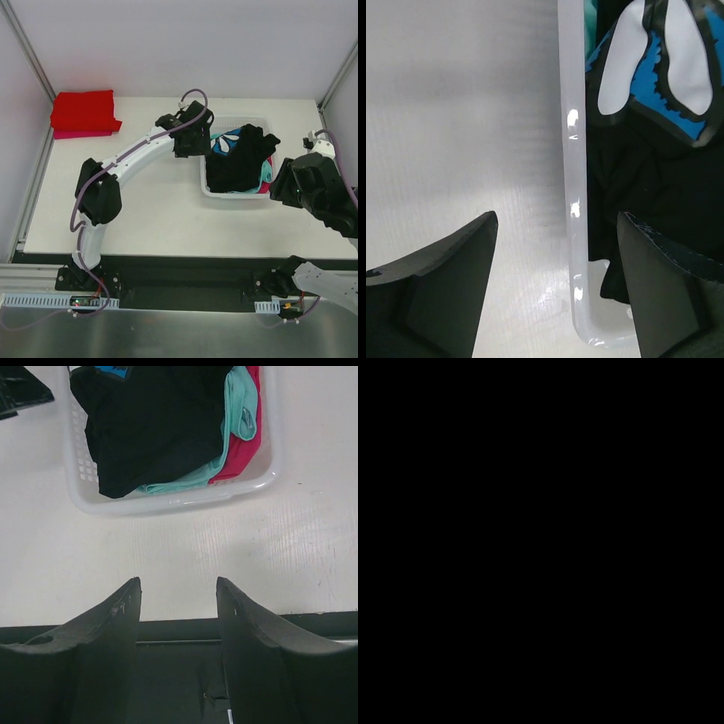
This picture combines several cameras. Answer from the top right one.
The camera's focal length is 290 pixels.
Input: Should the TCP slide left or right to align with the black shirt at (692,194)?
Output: right
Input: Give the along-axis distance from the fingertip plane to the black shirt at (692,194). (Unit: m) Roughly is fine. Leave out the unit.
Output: 0.05
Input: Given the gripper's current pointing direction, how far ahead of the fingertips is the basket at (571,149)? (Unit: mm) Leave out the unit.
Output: 43
